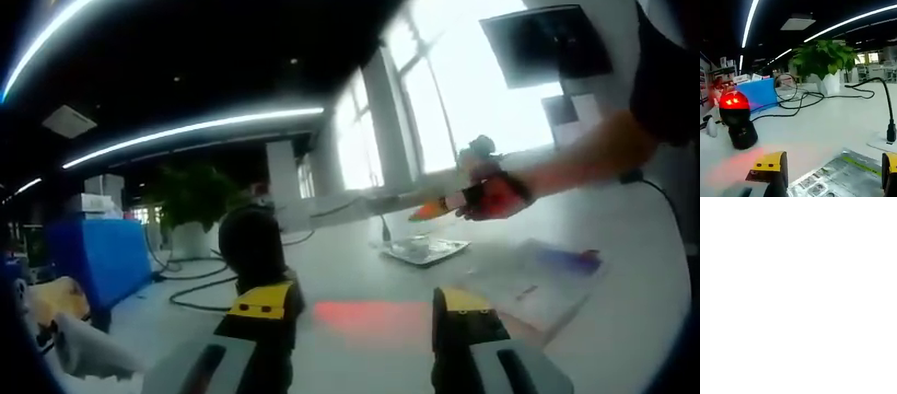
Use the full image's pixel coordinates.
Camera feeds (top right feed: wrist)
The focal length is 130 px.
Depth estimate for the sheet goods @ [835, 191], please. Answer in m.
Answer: It's roughly 0.129 m from the lens.
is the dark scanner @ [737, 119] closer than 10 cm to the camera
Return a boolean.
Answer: False
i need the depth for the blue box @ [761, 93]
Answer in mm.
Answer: Around 654 mm.
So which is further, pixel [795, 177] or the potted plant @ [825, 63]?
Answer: The potted plant @ [825, 63] is the more distant one.
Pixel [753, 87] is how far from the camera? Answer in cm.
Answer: It's about 63.2 cm away.
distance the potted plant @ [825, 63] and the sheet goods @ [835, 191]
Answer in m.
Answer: roughly 0.590 m
